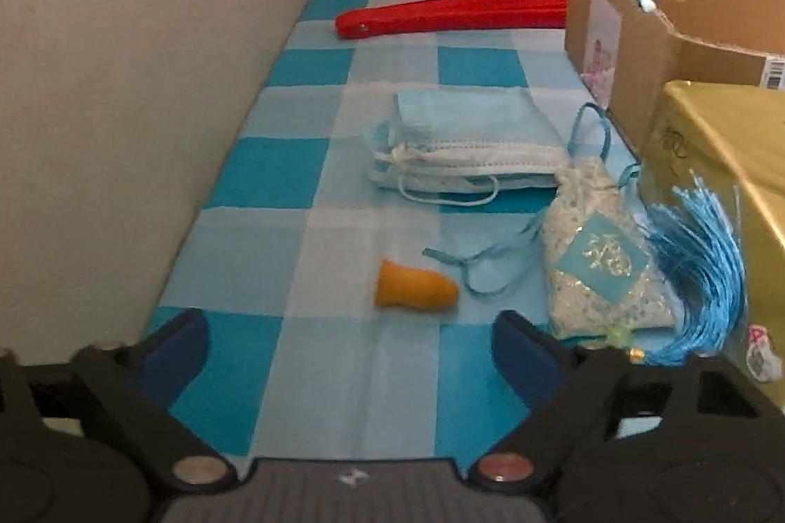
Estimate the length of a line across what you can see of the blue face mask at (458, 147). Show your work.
Real size ≈ 8.6 cm
Edges: (372, 147), (564, 147)
Apparent size = 564 − 372 = 192 px
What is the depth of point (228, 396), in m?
0.161
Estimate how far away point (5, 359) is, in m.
0.082
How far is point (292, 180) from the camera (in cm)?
24.7
